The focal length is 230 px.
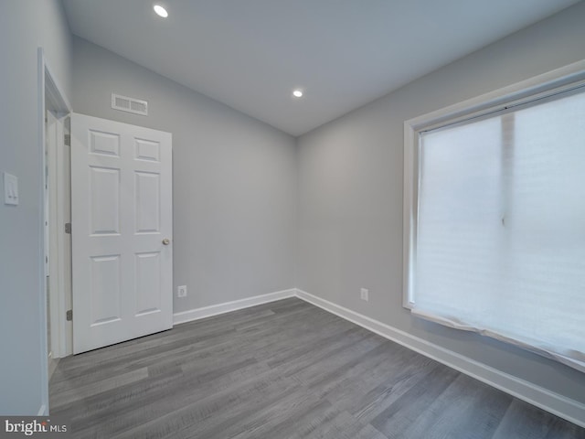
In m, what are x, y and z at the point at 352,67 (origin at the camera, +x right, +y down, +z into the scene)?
(0.54, -1.36, 2.08)

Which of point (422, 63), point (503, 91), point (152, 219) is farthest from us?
point (152, 219)

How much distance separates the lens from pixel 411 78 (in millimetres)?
2125

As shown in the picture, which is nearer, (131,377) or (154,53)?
(131,377)

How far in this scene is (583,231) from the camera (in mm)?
1360

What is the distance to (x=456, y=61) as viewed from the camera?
1871mm

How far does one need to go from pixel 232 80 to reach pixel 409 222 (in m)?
2.33

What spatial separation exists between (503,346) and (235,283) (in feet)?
8.69

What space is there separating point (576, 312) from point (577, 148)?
978 mm

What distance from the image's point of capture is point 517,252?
5.24ft

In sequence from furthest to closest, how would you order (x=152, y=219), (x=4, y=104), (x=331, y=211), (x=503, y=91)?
1. (x=331, y=211)
2. (x=152, y=219)
3. (x=503, y=91)
4. (x=4, y=104)

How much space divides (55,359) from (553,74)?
164 inches

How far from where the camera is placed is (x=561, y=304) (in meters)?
1.44

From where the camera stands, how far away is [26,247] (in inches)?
46.2

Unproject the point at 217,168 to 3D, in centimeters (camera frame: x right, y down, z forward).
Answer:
(-94, -63, 290)

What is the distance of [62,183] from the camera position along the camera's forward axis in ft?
6.60

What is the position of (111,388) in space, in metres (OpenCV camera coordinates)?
(-1.28, 1.19, 1.64)

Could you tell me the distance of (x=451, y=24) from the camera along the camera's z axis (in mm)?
1584

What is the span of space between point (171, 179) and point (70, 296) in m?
1.36

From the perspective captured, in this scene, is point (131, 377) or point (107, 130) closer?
point (131, 377)

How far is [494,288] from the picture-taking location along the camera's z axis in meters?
1.69

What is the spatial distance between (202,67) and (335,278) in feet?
9.18
